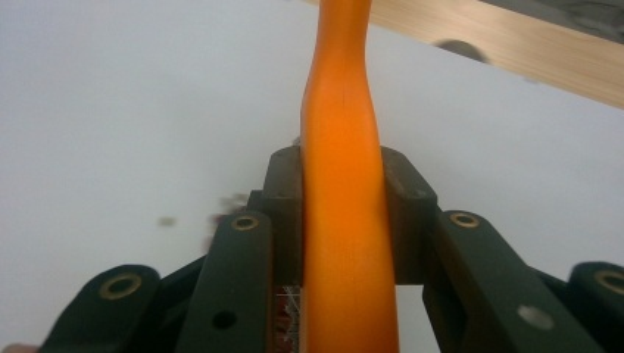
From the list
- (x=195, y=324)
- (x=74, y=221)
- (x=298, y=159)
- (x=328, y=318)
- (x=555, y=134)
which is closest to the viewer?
(x=195, y=324)

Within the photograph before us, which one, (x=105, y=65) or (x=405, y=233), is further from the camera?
(x=105, y=65)

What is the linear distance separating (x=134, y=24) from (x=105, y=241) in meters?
0.17

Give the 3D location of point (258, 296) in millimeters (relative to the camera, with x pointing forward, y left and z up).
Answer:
(53, 9, -20)

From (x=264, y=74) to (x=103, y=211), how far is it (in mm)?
135

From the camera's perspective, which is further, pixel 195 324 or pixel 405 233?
pixel 405 233

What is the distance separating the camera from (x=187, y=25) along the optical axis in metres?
0.25

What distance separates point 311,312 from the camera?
0.246 ft

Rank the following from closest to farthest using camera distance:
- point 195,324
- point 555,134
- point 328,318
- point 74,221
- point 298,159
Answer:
point 195,324 < point 328,318 < point 298,159 < point 74,221 < point 555,134

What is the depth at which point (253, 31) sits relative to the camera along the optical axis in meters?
0.25

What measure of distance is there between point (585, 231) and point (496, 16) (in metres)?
0.21

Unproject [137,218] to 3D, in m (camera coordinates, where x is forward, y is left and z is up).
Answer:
(0.181, 0.099, -0.024)

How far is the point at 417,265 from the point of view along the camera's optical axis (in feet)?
0.27

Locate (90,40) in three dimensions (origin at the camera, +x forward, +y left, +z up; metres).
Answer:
(0.235, 0.163, 0.101)

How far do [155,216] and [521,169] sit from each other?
0.747 feet

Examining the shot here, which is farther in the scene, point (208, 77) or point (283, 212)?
point (208, 77)

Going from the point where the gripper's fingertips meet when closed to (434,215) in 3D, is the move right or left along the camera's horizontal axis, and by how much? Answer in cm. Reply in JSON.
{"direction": "right", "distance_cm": 2.1}

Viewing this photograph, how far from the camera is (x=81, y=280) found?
165 millimetres

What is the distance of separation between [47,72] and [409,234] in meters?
0.27

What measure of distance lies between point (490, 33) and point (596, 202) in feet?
0.54

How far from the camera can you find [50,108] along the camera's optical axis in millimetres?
208

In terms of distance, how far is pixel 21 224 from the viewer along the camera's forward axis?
0.18 meters

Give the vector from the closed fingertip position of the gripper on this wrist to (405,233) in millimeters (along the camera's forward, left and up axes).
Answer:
(-33, -14, -8)

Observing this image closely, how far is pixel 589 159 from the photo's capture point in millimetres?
211

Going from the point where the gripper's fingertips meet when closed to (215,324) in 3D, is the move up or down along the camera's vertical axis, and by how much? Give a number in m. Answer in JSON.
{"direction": "down", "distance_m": 0.016}

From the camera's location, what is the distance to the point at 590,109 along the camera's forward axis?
23.0 centimetres

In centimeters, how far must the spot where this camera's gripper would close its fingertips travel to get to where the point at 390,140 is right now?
11.1
